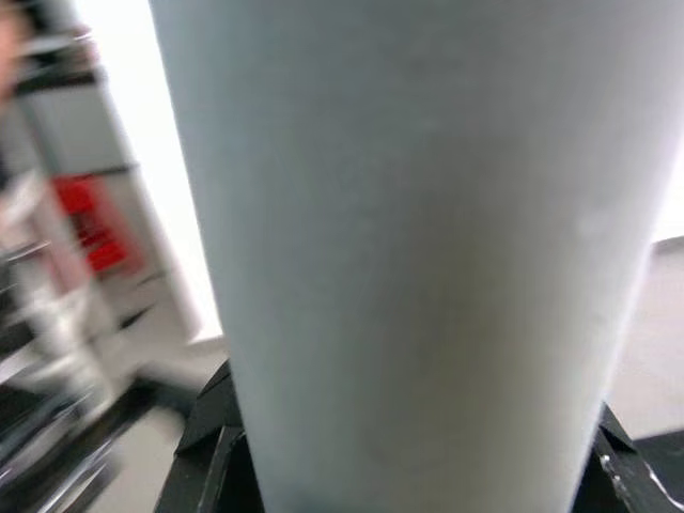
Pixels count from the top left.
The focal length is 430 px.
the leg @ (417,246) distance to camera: 4.5 centimetres
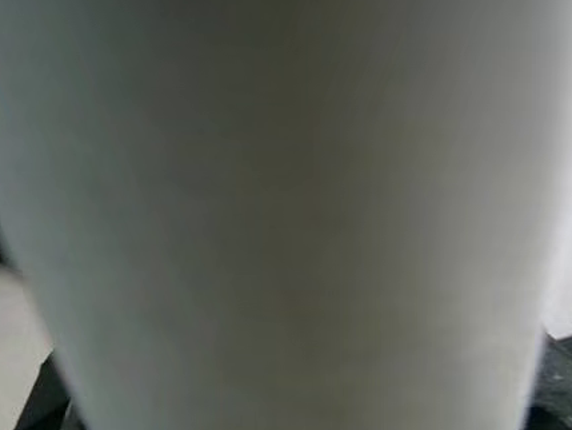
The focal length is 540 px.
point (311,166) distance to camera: 4.5 centimetres
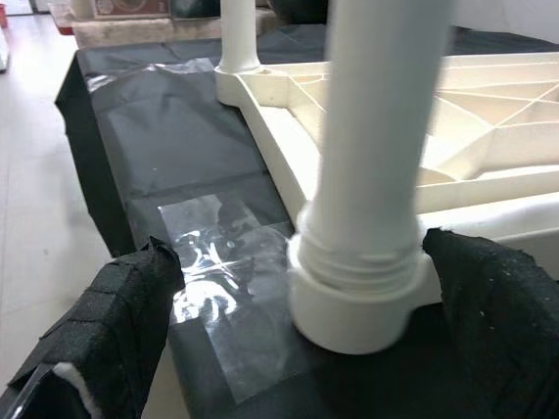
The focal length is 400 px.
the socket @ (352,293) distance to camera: 15.8 centimetres
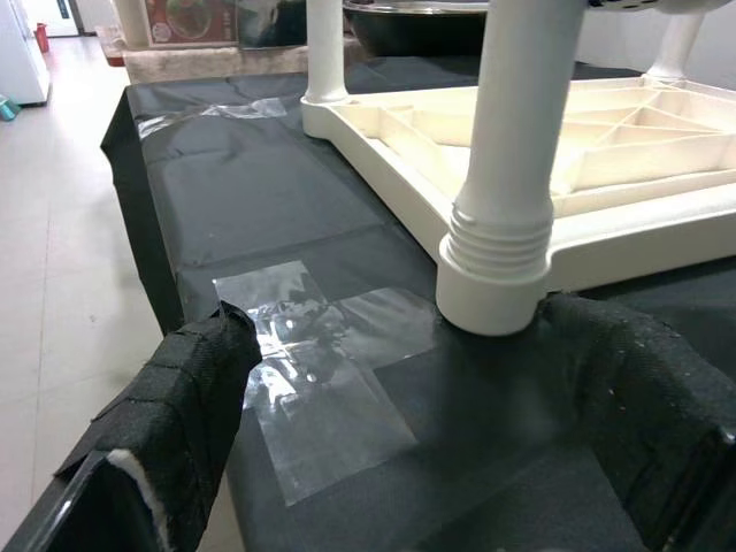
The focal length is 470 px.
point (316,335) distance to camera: 23.7 centimetres
